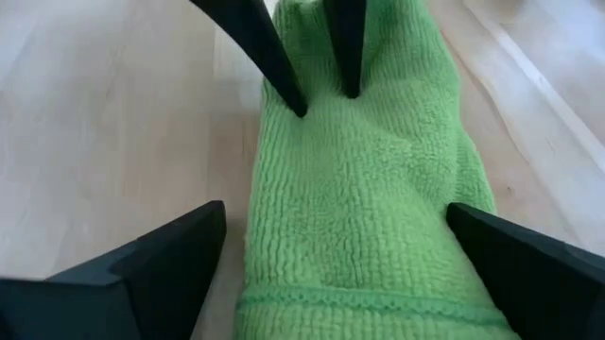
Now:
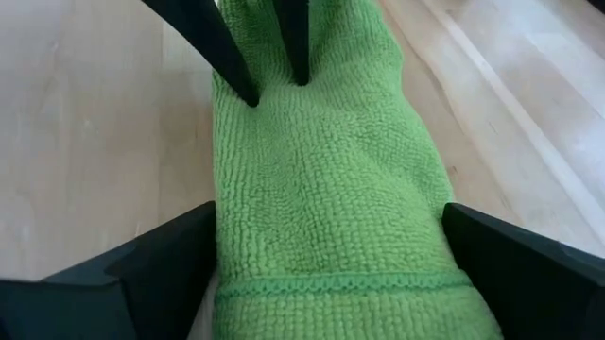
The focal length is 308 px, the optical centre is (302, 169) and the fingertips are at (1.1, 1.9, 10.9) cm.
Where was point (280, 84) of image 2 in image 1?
[329, 96]
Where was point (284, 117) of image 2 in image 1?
[334, 129]
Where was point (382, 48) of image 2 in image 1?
[438, 69]
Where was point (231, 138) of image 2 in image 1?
[275, 144]
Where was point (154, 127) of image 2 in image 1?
[205, 134]
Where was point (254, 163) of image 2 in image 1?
[296, 172]
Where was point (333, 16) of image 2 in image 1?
[388, 31]
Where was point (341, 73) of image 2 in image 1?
[394, 88]
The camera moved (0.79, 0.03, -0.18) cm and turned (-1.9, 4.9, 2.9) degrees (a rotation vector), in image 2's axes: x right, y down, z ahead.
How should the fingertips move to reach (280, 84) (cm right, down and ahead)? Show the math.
Same point in image 1: (329, 96)
Lens distortion: small
Corrected for the turn = (329, 96) rotated by (1.9, -4.9, -2.9) degrees = (299, 85)
Disparity in x = 299 − 280 = 19 px
Pixels from centre = 299 − 302 = -3 px
Depth = (focal length × move right − pixels from centre × move ahead) ÷ disparity = (308 × 0.79 − (-3) × (-0.18)) ÷ 19 = (243.32 − 0.54) ÷ 19 = 242.78 ÷ 19 = 12.8 cm
Right of the camera = (x − centre x) × depth ÷ focal length = (280 − 302) × 12.8 ÷ 308 = -0.9 cm
Down from the camera = (y − centre y) × depth ÷ focal length = (84 − 169) × 12.8 ÷ 308 = -3.5 cm
From the fingertips = (right, down, depth) − fingertips = (-0.9, -3.5, 12.8) − (1.1, 1.9, 10.9) = (-2.0, -5.4, 1.9) cm
Between the fingers? no
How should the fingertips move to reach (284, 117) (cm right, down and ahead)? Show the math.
Same point in image 1: (334, 129)
Lens distortion: small
Corrected for the turn = (334, 129) rotated by (1.9, -4.9, -2.9) degrees = (305, 118)
Disparity in x = 305 − 284 = 21 px
Pixels from centre = 305 − 302 = 3 px
Depth = (focal length × move right − pixels from centre × move ahead) ÷ disparity = (308 × 0.79 − 3 × (-0.18)) ÷ 21 = (243.32 − (-0.54)) ÷ 21 = 243.86 ÷ 21 = 11.6 cm
Right of the camera = (x − centre x) × depth ÷ focal length = (284 − 302) × 11.6 ÷ 308 = -0.7 cm
Down from the camera = (y − centre y) × depth ÷ focal length = (117 − 169) × 11.6 ÷ 308 = -2.0 cm
From the fingertips = (right, down, depth) − fingertips = (-0.7, -2.0, 11.6) − (1.1, 1.9, 10.9) = (-1.8, -3.9, 0.7) cm
Between the fingers? no
